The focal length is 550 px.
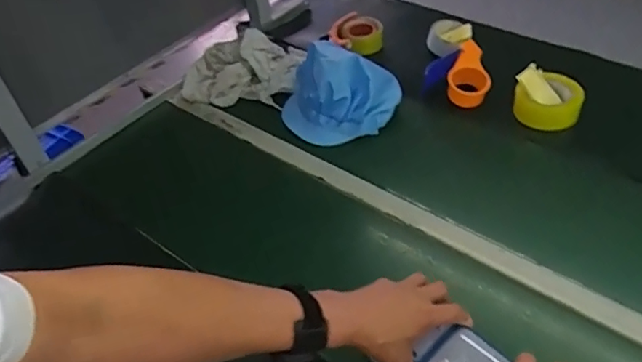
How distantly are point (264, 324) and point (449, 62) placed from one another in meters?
0.817

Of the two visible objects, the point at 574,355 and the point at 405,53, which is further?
the point at 405,53

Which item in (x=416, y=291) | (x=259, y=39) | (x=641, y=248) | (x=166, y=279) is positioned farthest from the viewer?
(x=259, y=39)

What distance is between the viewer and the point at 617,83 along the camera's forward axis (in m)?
1.018

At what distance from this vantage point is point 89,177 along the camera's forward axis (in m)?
1.082

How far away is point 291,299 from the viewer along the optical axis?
0.513m

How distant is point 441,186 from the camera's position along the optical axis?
3.584 ft

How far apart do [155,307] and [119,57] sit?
990mm

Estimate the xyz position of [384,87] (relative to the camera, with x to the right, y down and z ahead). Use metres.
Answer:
(0.127, -0.187, 1.089)

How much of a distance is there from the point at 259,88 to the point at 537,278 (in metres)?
0.688

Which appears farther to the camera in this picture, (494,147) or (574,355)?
(494,147)

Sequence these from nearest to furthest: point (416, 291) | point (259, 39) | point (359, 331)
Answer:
point (359, 331), point (416, 291), point (259, 39)

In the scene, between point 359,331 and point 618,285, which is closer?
point 359,331

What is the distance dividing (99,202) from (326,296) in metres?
0.688

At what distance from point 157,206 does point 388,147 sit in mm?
473

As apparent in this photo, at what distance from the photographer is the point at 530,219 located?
110.2cm

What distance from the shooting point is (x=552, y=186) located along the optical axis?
108.5 centimetres

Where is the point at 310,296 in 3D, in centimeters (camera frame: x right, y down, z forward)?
(-1.0, 11.1, 53.4)

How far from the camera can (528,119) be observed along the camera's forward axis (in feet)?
3.466

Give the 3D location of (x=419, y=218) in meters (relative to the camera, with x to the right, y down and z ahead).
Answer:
(0.160, 0.061, 0.888)

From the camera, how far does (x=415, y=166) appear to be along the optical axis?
1071mm

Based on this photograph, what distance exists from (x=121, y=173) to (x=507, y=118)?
76.5 centimetres

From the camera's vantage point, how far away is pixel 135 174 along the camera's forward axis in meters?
1.096
